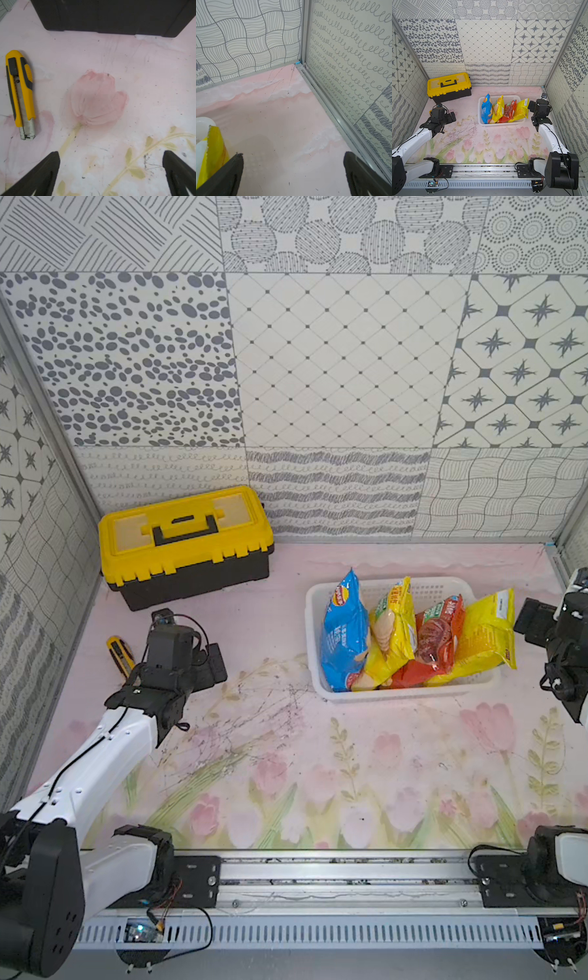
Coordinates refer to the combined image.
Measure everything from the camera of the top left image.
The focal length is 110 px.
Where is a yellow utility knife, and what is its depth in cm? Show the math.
Pixel: (22, 94)
Edges: (16, 50), (27, 139)
Size in the image = √((27 - 16)² + (139 - 50)²) = 90 px
Actual size ≈ 15.3 cm
Distance = focal length × actual size / size in the image = 110 × 15.3 / 90 = 18.7 cm
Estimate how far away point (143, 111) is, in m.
0.222
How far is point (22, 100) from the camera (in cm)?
18.4
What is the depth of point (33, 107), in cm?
19.1
